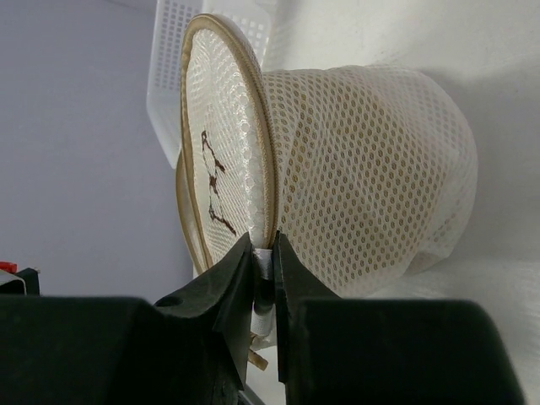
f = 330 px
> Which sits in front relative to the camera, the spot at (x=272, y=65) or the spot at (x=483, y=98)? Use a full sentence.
The spot at (x=272, y=65) and the spot at (x=483, y=98) differ in depth, and the closer of them is the spot at (x=483, y=98).
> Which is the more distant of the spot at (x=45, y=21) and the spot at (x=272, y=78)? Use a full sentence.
Measured from the camera, the farther of the spot at (x=45, y=21) and the spot at (x=272, y=78) is the spot at (x=45, y=21).
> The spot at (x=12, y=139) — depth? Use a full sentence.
The depth at the spot at (x=12, y=139) is 24.2 inches.
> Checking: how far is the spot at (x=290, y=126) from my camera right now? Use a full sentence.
The distance from the camera to the spot at (x=290, y=126) is 5.5 inches.
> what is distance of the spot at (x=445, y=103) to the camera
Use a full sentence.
The depth at the spot at (x=445, y=103) is 8.0 inches.
